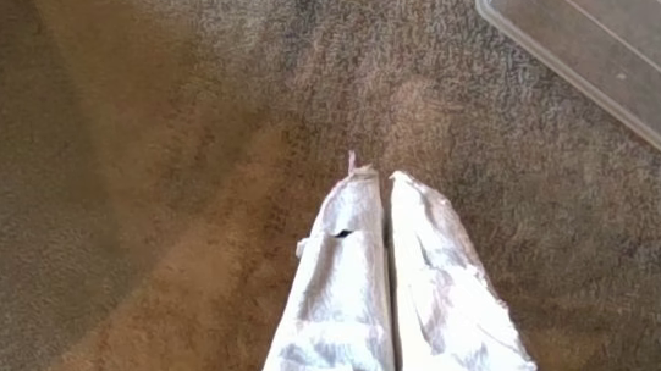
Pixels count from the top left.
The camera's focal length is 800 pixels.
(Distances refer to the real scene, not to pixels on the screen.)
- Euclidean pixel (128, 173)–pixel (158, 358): 131 mm.
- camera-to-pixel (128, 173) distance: 538 mm.
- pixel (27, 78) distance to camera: 532 mm.
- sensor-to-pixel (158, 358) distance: 552 mm.
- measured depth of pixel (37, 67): 531 mm.
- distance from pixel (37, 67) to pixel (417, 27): 254 mm.
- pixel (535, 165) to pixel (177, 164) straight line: 240 mm.
